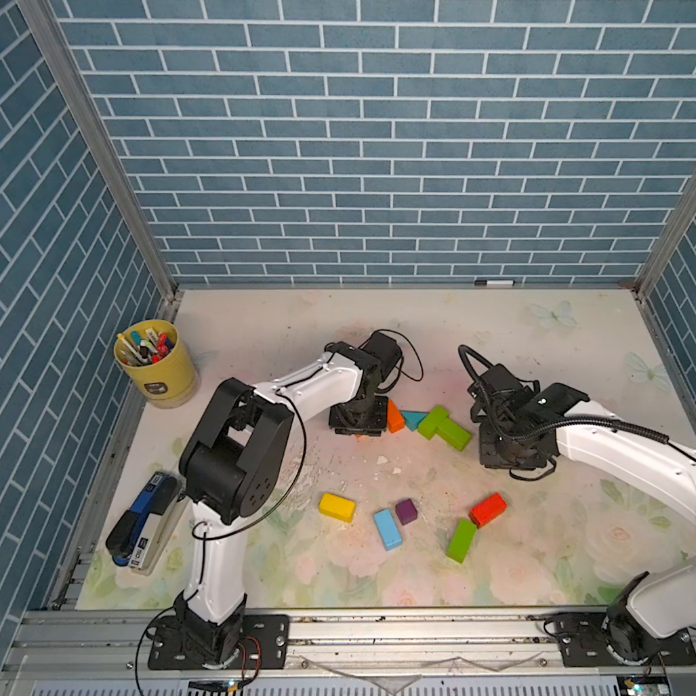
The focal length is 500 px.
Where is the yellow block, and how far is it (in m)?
(341, 509), 0.871 m
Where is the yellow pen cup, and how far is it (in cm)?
(152, 352), 98.2 cm
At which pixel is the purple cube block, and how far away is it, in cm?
(406, 512), 86.5 cm
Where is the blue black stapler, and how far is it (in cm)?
(137, 539), 81.3 cm
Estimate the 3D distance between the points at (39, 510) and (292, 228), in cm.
71.3
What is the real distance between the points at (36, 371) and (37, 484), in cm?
18.3
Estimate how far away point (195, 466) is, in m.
0.54
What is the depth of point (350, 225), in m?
1.14
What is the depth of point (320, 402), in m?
0.62
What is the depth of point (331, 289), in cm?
126.9
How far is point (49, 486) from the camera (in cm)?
82.9
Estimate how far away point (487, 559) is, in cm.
83.6
